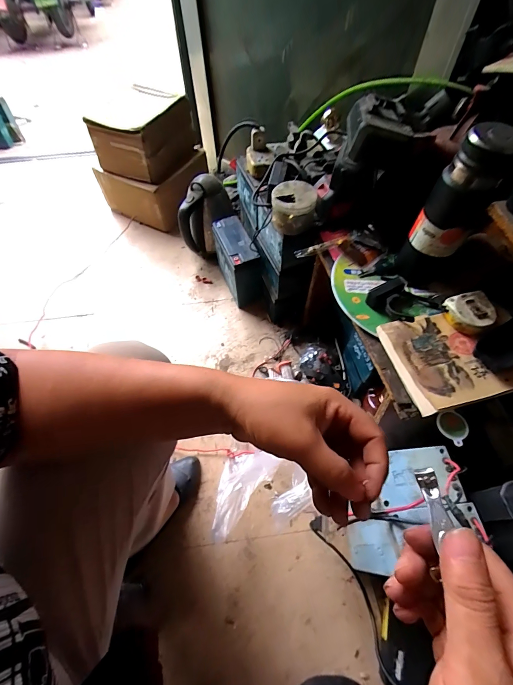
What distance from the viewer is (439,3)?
557 millimetres

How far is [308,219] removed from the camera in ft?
2.034

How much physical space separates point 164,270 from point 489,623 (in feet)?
3.323

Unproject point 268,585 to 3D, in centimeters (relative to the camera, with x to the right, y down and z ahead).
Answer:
(2.2, 44.4, 58.9)

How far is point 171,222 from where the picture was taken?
3.402 ft

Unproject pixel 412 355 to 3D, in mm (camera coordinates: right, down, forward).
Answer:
(233, 20, 482)

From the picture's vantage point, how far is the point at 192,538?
2.073 feet

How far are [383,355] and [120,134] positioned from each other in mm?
896

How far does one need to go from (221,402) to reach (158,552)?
547mm

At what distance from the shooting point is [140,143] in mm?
861

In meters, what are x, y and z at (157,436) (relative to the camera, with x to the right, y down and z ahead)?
(-0.086, 0.082, 0.280)

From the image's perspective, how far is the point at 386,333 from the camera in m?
0.500

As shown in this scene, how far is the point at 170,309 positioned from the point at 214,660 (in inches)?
30.24

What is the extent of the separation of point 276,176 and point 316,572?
792 millimetres

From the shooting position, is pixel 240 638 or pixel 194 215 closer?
pixel 240 638

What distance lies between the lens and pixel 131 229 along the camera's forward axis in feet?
3.626

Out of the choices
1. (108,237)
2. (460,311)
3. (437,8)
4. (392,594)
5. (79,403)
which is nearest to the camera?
(392,594)

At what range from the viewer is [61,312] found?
0.938 metres

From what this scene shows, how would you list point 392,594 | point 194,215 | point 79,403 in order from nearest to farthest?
point 392,594 < point 79,403 < point 194,215

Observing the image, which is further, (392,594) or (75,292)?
(75,292)

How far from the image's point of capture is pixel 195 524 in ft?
2.112

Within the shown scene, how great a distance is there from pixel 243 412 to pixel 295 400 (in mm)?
39

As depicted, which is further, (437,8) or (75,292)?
(75,292)
